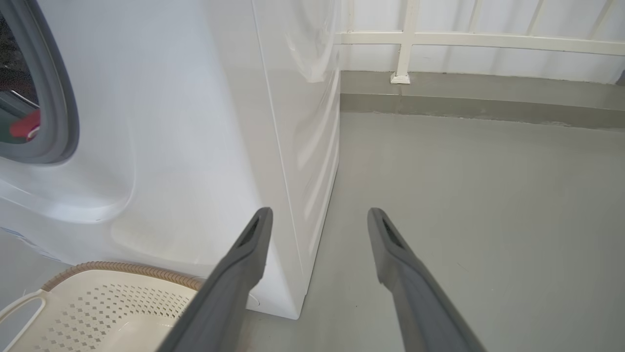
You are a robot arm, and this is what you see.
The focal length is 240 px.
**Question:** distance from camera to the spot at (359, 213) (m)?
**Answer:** 0.585 meters

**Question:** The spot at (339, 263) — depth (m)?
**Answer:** 0.493 meters

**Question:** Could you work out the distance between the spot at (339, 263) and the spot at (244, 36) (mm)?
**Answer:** 438 millimeters

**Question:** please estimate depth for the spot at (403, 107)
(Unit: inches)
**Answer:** 36.1 inches

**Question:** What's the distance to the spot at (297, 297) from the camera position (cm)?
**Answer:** 37.0 centimeters

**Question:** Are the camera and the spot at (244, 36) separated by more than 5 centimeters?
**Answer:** yes

